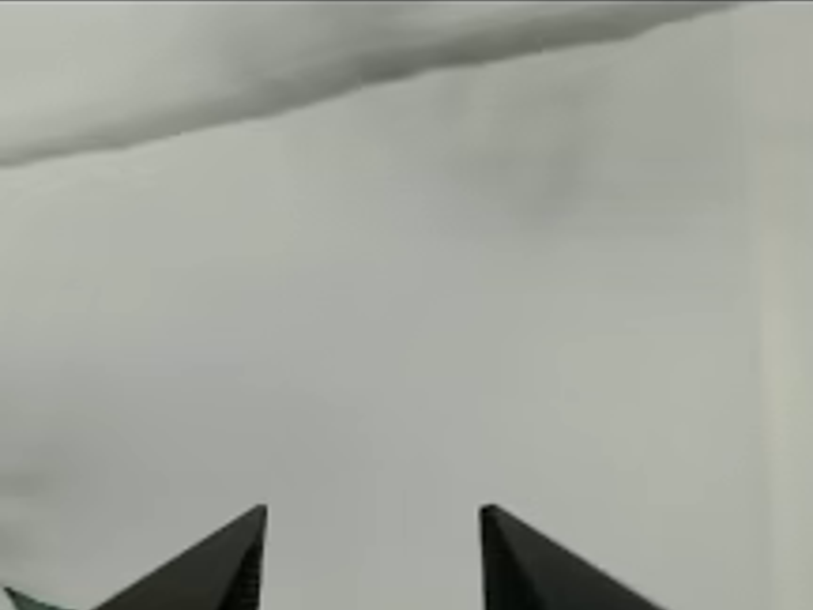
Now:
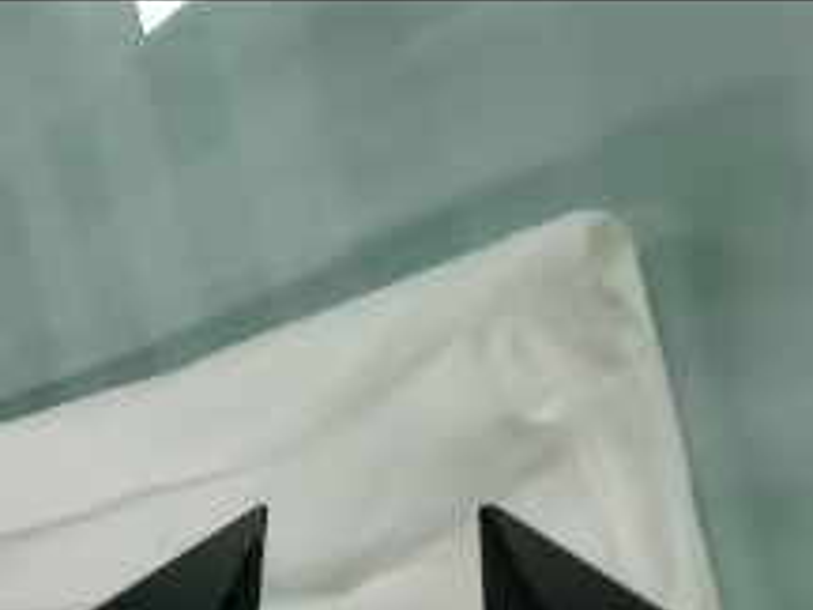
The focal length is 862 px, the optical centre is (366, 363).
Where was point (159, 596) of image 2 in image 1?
on the gripper
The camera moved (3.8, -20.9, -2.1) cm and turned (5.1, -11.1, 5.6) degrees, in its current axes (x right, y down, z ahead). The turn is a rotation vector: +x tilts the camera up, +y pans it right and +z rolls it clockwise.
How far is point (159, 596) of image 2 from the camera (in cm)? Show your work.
Same point in image 1: it moves with the camera, so can't triangulate
Depth by eye ≈ 14.1 cm
